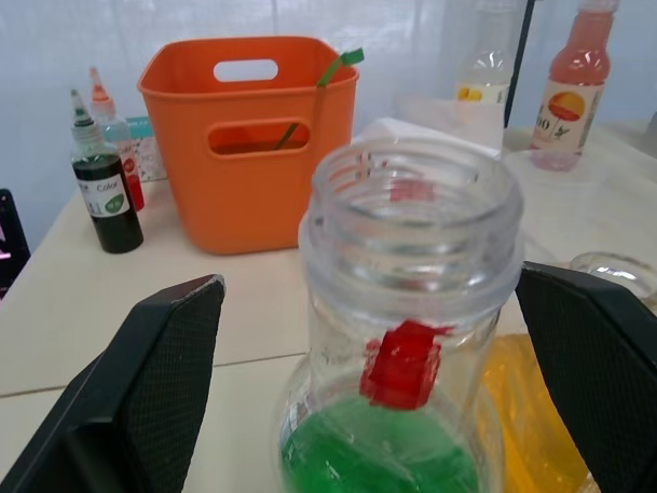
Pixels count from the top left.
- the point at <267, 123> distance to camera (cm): 32.6
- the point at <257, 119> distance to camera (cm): 32.5
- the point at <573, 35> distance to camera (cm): 47.8
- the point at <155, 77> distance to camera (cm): 39.7
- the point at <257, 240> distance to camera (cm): 38.6
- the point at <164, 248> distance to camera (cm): 41.8
